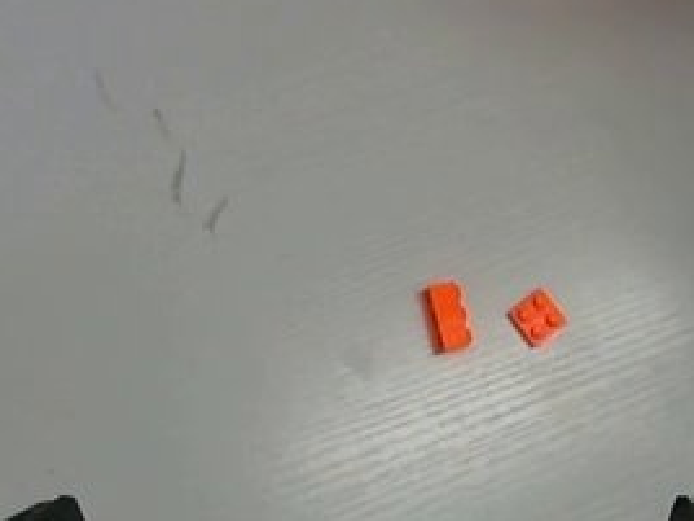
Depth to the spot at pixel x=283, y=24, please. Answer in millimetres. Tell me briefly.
The spot at pixel x=283, y=24 lies at roughly 380 mm from the camera.

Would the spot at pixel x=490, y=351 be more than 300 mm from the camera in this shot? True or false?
true

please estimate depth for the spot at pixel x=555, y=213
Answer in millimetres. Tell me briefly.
The distance between the lens and the spot at pixel x=555, y=213 is 381 mm.

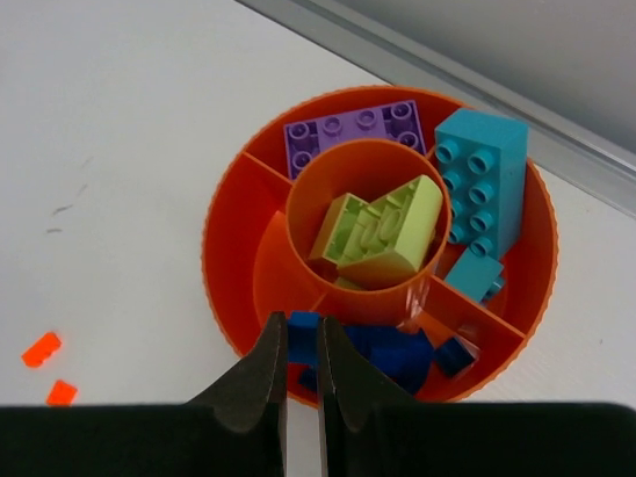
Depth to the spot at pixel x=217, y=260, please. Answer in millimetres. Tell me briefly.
The spot at pixel x=217, y=260 lies at roughly 214 mm from the camera.

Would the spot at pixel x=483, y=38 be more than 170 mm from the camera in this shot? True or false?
true

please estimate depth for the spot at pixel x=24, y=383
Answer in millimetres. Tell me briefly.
The distance between the lens and the spot at pixel x=24, y=383 is 295 mm.

